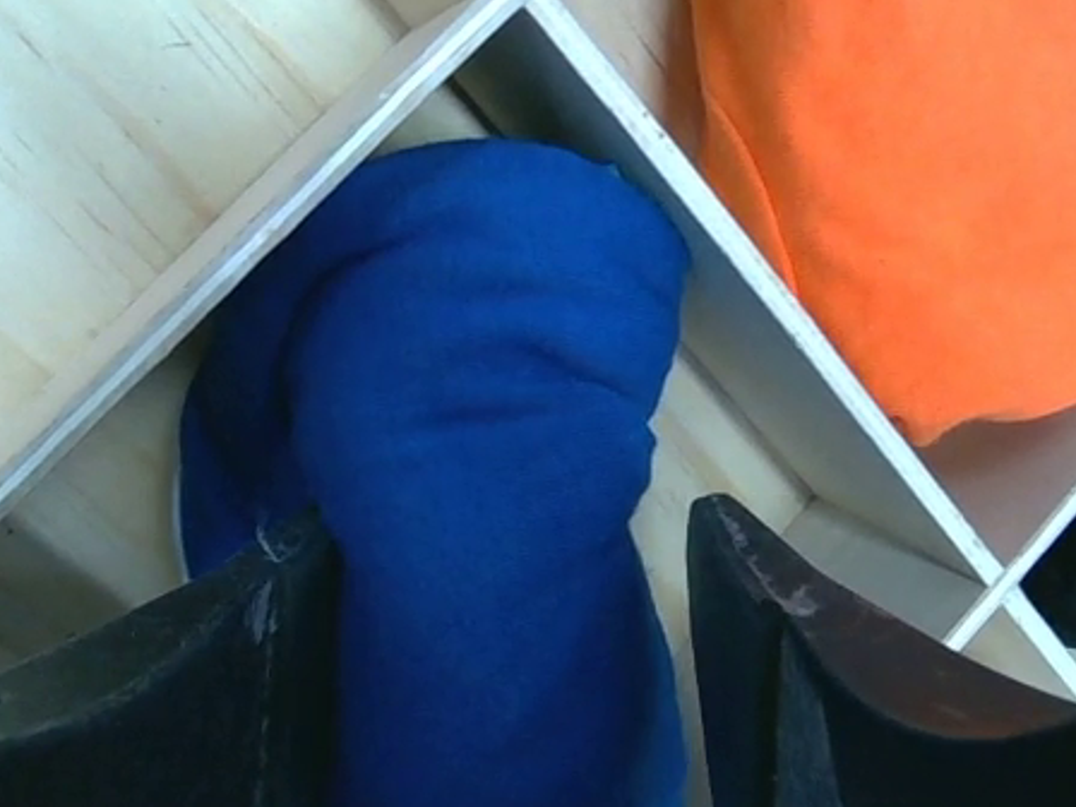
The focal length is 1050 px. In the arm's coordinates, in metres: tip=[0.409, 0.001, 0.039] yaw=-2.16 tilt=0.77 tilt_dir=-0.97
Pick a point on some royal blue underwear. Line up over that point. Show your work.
Royal blue underwear: at (467, 500)
Going straight down, the gripper lands at: (518, 513)
Offset right in the image ≈ -0.014 m
Offset up in the image ≈ 0.011 m
Image right, in the arm's axes = (cos(yaw), sin(yaw)) = (cos(-2.16), sin(-2.16)) = (-0.556, -0.831)
Image up, in the arm's axes = (-sin(yaw), cos(yaw)) = (0.831, -0.556)
Move = offset right × image right + offset up × image up = -0.014 × (-0.556, -0.831) + 0.011 × (0.831, -0.556) = (0.017, 0.006) m
New position = tip + move = (0.409, 0.001) + (0.017, 0.006) = (0.426, 0.007) m
Length of the move = √(0.017² + 0.006²) = 0.018 m
Lined up before moving (within 0.02 m)? 0.018 < 0.02, so yes
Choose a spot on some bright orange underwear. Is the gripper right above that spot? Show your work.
Bright orange underwear: at (971, 92)
Going straight down, the gripper lands at: (518, 513)
Offset right in the image ≈ 0.054 m
Offset up in the image ≈ 0.058 m
Image right, in the arm's axes = (cos(yaw), sin(yaw)) = (cos(-2.16), sin(-2.16)) = (-0.556, -0.831)
Image up, in the arm's axes = (-sin(yaw), cos(yaw)) = (0.831, -0.556)
Move = offset right × image right + offset up × image up = 0.054 × (-0.556, -0.831) + 0.058 × (0.831, -0.556) = (0.018, -0.077) m
New position = tip + move = (0.409, 0.001) + (0.018, -0.077) = (0.427, -0.076) m
Length of the move = √(0.018² + (-0.077)²) = 0.079 m
Lined up (within 0.02 m)? 0.079 ≥ 0.02, so no
